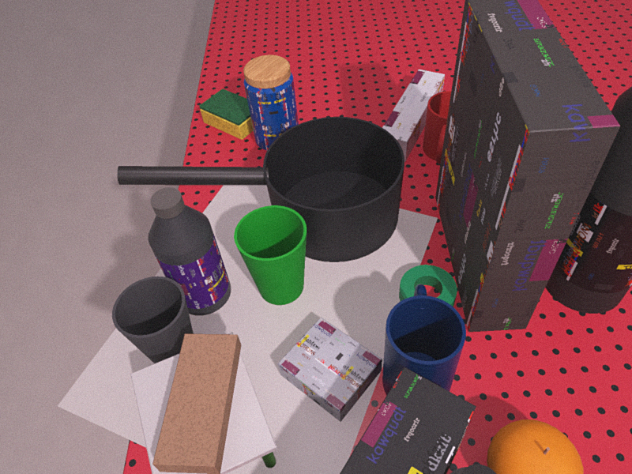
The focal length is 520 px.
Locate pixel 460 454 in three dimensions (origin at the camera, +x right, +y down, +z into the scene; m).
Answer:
(0.136, 0.204, 0.484)

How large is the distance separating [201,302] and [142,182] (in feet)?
0.510

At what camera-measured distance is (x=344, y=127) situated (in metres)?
0.684

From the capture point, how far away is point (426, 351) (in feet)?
1.783

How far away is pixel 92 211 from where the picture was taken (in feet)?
5.883

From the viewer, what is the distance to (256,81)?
0.693 m

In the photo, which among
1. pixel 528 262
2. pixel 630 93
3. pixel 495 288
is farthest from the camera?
pixel 495 288

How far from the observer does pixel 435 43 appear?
956mm

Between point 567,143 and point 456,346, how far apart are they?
20.7cm

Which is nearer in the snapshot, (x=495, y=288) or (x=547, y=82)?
(x=547, y=82)

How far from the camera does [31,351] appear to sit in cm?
144.5

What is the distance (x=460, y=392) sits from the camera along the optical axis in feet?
1.717

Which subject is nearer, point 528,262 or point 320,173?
point 528,262

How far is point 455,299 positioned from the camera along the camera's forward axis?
58.0 cm

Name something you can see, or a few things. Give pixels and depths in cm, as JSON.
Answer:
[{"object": "cup", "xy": [152, 315], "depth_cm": 56.6}, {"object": "box", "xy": [330, 368], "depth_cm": 52.0}]

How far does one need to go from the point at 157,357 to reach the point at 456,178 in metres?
0.374

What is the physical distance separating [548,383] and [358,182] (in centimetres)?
35.0

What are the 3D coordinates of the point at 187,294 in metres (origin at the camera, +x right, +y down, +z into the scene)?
(-0.142, 0.063, 0.571)
